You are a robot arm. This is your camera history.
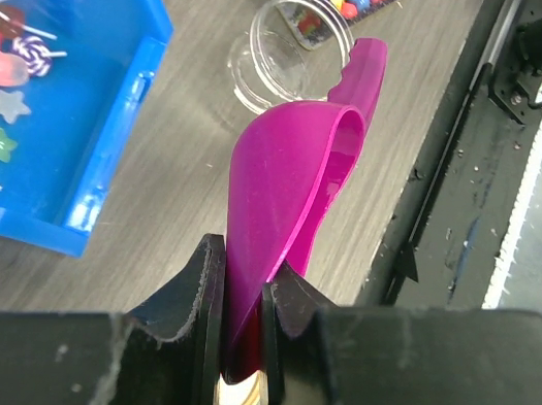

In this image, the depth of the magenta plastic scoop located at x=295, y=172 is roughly 13 cm.
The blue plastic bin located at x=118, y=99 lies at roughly 23 cm from the camera.
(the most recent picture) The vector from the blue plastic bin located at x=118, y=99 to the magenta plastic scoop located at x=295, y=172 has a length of 15 cm.
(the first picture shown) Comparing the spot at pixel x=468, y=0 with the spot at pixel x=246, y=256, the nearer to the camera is the spot at pixel x=246, y=256.
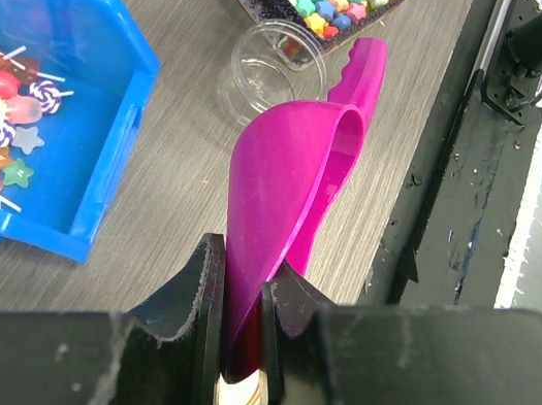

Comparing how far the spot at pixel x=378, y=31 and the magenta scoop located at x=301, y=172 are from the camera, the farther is the spot at pixel x=378, y=31.
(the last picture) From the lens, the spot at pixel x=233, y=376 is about 11 cm away.
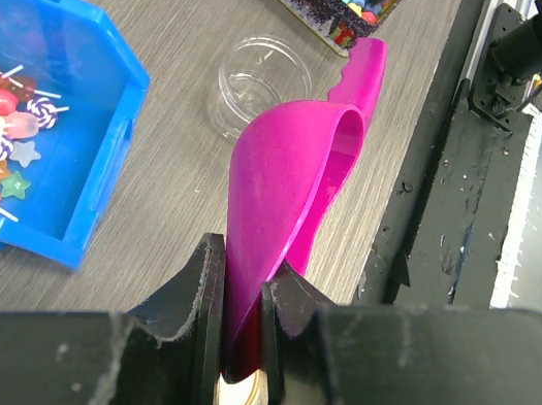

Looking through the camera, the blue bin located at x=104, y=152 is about 28 cm away.
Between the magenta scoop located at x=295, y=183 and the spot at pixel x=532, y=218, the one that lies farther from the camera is the spot at pixel x=532, y=218.
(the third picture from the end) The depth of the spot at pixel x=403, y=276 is 40 cm.
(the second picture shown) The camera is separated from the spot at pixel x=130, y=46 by 26 cm.
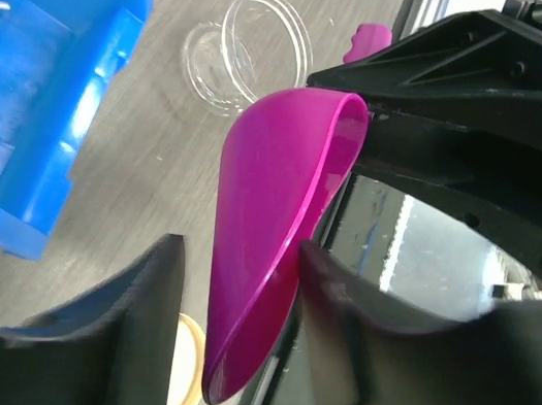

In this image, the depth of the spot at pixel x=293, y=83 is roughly 40 cm.
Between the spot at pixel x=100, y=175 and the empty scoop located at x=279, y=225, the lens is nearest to the empty scoop located at x=279, y=225.
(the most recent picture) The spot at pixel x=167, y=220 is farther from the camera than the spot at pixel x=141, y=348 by 21 cm.
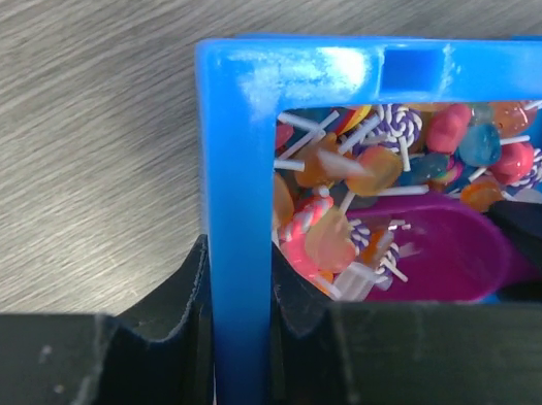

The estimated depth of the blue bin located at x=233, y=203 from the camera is 8 cm.
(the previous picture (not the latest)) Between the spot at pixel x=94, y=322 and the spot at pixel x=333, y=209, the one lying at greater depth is the spot at pixel x=333, y=209.
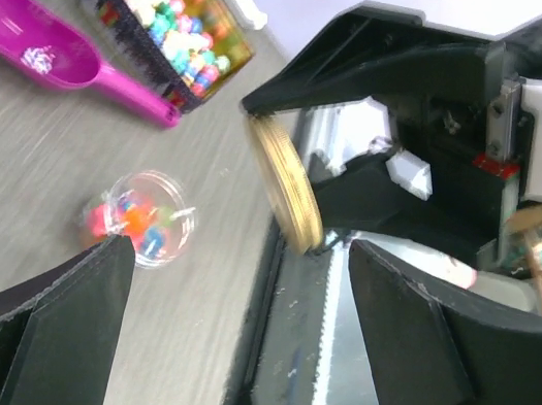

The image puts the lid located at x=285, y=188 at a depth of 19 cm.
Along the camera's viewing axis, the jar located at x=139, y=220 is 34 cm out.
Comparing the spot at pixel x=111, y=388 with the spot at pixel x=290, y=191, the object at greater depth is the spot at pixel x=111, y=388.
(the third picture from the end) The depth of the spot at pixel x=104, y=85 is 20 cm.
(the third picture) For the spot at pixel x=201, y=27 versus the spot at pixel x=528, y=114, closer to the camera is the spot at pixel x=201, y=27.
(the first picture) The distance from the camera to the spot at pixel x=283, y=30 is 36 cm.
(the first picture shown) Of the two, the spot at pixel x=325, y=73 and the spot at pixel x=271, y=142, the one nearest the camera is the spot at pixel x=271, y=142.
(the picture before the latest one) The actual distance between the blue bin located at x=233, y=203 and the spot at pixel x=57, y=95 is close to 11 cm.
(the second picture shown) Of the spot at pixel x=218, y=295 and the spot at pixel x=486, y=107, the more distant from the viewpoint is the spot at pixel x=486, y=107.
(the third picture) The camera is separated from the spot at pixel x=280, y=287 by 10 cm.
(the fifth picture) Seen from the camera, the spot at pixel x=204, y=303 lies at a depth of 9 cm.
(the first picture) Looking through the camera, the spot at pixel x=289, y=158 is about 13 cm away.
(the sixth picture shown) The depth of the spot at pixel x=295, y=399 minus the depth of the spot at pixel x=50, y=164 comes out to 15 cm.
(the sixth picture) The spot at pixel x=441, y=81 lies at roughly 17 cm from the camera.
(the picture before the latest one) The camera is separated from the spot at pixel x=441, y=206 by 18 cm.
